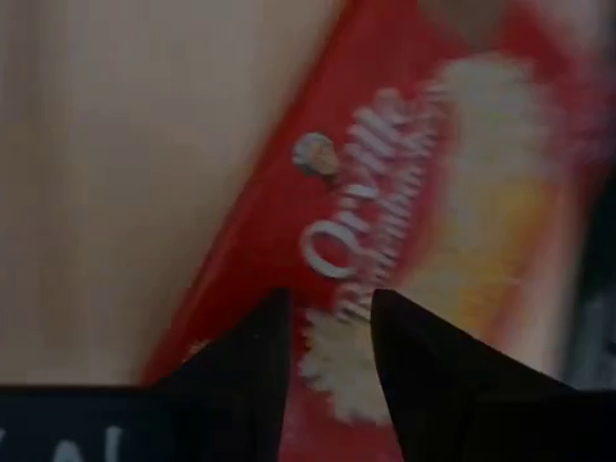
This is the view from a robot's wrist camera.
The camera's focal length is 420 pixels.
### To aim the TCP right at the red packet at pixel <422, 218>, is that up or down in the image?
up

### How far ahead of your fingertips is the red packet at pixel <422, 218>, counting only the way the gripper faces, in millimetres?
21 millimeters

### Camera view: the red packet at pixel <422, 218> left or right of the gripper?
right

